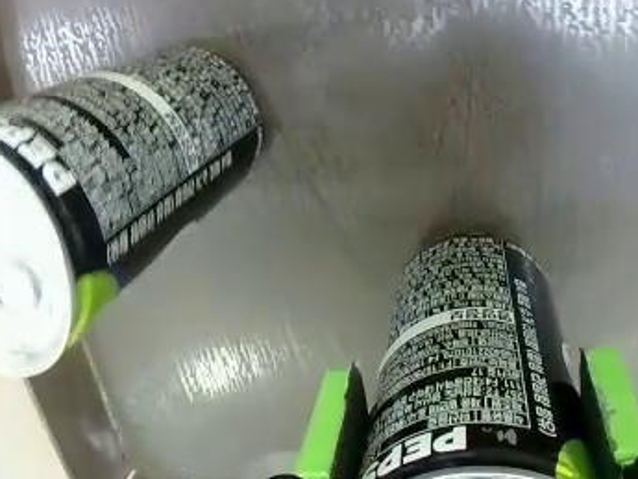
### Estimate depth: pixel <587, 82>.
Approximately 19.3 centimeters

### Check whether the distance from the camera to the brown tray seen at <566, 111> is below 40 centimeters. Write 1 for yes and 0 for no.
1

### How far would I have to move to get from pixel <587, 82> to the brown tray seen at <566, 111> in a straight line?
Approximately 1.2 centimeters

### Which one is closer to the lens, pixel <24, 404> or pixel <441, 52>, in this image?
Pixel <441, 52>

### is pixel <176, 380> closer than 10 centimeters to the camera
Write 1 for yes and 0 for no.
0

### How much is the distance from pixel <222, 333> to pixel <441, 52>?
Approximately 13.7 centimeters

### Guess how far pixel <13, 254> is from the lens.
Approximately 12.0 centimeters

